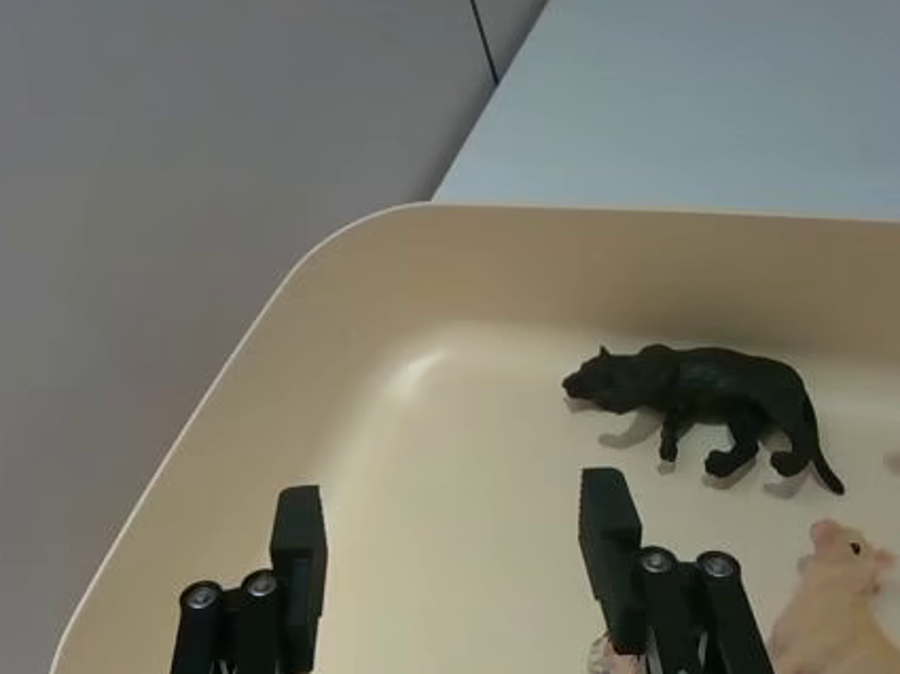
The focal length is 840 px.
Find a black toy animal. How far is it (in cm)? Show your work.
Pixel: (708, 384)
Endpoints: (566, 393), (816, 425)
Span in the image = √((816 - 566)² + (425 - 393)²) = 252 px
True span ≈ 9.3 cm
Depth = focal length · true span / span in the image = 840 · 9.3 / 252 = 31.0 cm
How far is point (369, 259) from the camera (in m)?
0.354
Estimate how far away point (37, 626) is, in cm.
28.2
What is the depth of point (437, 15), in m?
0.462
